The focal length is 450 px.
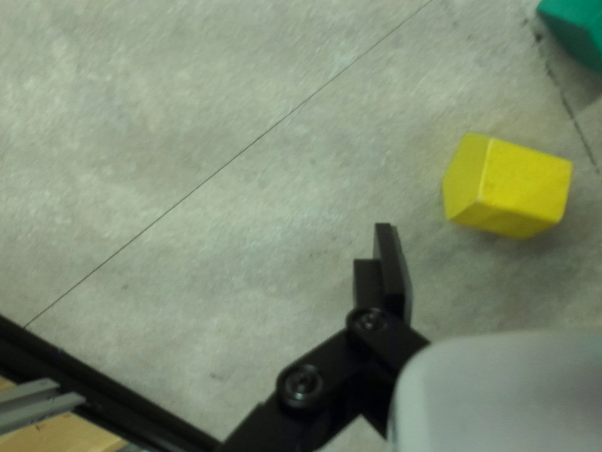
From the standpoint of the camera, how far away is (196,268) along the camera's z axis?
0.248 m

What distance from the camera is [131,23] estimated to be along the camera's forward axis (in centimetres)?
18.1

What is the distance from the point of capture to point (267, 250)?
241 millimetres

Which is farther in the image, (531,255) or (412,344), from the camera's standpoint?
(531,255)

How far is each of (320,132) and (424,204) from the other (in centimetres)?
6.6

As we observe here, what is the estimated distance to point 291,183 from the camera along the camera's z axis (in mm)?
219

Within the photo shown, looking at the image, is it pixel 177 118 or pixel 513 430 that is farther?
pixel 177 118

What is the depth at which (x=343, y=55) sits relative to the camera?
0.185m

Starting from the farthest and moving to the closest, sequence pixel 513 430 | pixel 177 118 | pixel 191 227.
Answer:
1. pixel 191 227
2. pixel 177 118
3. pixel 513 430

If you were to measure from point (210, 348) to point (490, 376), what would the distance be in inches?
9.29

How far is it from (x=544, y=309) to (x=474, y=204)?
0.421 ft

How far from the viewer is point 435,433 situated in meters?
0.065

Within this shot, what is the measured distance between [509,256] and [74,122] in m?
0.226

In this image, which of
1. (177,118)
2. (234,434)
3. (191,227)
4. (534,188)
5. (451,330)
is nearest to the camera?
(234,434)

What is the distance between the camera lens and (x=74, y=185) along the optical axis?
22.2 cm

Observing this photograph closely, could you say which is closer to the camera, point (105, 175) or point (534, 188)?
point (534, 188)

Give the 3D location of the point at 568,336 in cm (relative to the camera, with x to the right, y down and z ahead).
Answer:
(4.8, 2.0, 7.6)

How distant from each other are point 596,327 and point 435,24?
0.218 metres

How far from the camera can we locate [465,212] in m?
0.187

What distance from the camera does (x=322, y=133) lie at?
204 millimetres

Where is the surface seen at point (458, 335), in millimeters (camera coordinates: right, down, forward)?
(100, 69, 276)

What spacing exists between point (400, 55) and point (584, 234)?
14.3 centimetres

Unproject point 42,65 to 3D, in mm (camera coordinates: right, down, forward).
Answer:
(-104, -65, 191)
